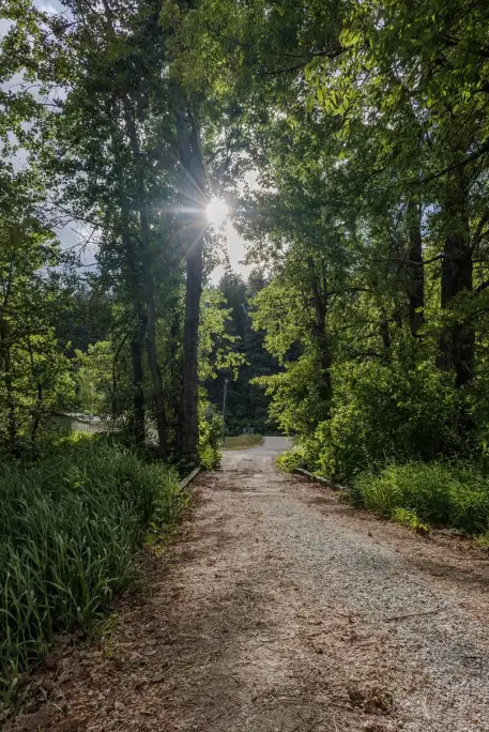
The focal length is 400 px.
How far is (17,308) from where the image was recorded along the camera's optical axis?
642 centimetres

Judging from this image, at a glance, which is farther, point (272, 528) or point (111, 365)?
point (111, 365)

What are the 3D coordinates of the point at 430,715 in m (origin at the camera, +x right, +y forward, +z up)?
(0.89, 1.66, -1.68)

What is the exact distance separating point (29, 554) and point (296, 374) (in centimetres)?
1238

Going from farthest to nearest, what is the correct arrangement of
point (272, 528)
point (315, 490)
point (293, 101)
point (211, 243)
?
1. point (211, 243)
2. point (315, 490)
3. point (293, 101)
4. point (272, 528)

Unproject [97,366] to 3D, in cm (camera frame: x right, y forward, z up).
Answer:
(-530, 1510, -16)

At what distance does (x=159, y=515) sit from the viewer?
5.22 metres

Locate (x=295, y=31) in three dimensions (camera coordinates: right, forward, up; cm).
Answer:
(64, 513, 386)

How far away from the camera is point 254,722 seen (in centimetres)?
169

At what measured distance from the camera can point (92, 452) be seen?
7.13m

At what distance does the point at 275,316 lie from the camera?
16.0 metres

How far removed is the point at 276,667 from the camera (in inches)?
82.7

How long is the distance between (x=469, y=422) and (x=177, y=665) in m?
6.92

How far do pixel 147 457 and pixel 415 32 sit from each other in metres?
10.3

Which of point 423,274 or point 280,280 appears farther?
point 280,280

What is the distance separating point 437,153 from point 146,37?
7559 millimetres

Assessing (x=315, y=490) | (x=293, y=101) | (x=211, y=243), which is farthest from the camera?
(x=211, y=243)

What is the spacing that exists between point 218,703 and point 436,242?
8.23 m

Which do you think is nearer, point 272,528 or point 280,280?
point 272,528

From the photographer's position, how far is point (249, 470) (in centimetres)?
1347

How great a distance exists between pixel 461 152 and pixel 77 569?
7.03 m

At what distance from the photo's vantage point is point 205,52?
6.07 m

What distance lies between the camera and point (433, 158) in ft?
20.0
